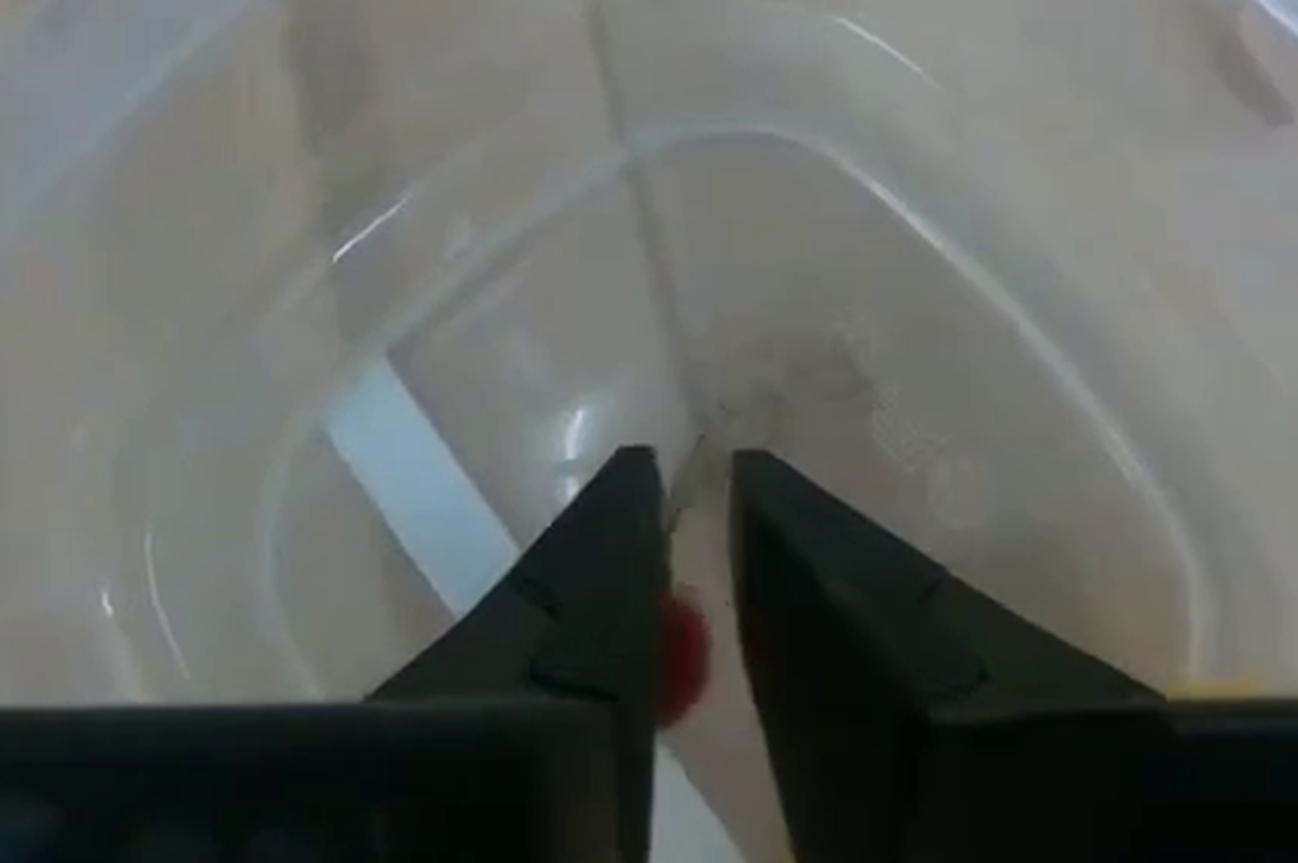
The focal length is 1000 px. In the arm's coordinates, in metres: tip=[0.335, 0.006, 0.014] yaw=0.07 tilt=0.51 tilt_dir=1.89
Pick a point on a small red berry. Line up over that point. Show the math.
Small red berry: pixel (690, 650)
Spot straight below the gripper: (727, 484)
Error right in the image ≈ -0.005 m
Error up in the image ≈ -0.022 m
Image right, in the arm's axes = (cos(yaw), sin(yaw)) = (cos(0.07), sin(0.07)) = (0.998, 0.070)
Image up, in the arm's axes = (-sin(yaw), cos(yaw)) = (-0.070, 0.998)
Move = error right × image right + error up × image up = -0.005 × (0.998, 0.070) + (-0.022) × (-0.070, 0.998) = (-0.003, -0.022) m
Goal = tip + move = (0.335, 0.006) + (-0.003, -0.022) = (0.332, -0.016) m
Distance to move = √((-0.003)² + (-0.022)²) = 0.022 m
Already lined up (within 0.02 m)? 0.022 ≥ 0.02, so no
